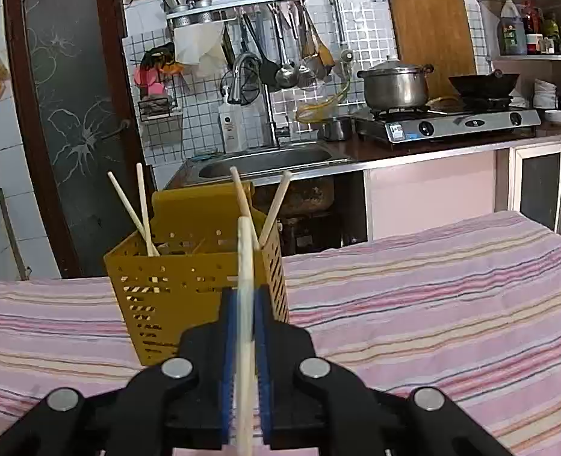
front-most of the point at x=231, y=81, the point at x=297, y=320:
The point at x=297, y=320
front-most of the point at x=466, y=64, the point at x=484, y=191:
The point at x=484, y=191
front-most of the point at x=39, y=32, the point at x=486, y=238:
The point at x=486, y=238
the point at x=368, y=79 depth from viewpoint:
1.3 meters
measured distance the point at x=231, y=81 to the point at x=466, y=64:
1.2 meters
